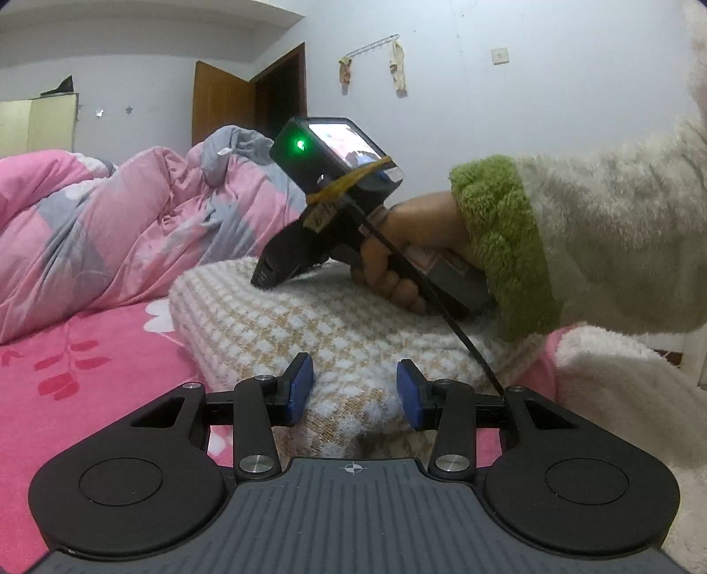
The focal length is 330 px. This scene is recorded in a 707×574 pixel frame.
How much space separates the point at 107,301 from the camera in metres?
0.472

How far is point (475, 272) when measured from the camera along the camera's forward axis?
0.688ft

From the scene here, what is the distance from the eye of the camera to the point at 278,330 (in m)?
0.169

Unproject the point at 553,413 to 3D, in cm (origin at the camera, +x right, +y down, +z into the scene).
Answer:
(5.5, 3.4, 7.5)

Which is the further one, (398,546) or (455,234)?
(455,234)

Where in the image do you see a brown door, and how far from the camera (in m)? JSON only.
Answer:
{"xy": [221, 115], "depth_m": 2.280}

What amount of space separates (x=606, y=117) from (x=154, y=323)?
1669 millimetres

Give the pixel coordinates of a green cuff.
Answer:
(499, 239)

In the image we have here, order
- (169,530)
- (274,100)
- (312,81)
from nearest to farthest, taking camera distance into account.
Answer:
1. (169,530)
2. (312,81)
3. (274,100)

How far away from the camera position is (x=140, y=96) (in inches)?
74.47

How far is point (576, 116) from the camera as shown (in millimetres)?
1054

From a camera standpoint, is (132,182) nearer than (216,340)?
No

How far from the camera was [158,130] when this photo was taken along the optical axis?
6.801 feet

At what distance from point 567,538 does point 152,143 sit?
2.876m

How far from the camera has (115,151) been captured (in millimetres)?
1881

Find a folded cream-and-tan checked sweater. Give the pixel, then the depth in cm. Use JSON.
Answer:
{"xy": [309, 318], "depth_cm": 17.9}

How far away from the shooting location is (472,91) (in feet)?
4.422

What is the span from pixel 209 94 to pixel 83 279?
2384 millimetres

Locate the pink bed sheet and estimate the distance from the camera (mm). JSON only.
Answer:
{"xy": [89, 353], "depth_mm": 298}

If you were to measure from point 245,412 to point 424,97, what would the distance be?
6.060 feet

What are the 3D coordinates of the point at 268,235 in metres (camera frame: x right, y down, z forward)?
(-0.180, -0.116, 0.663)
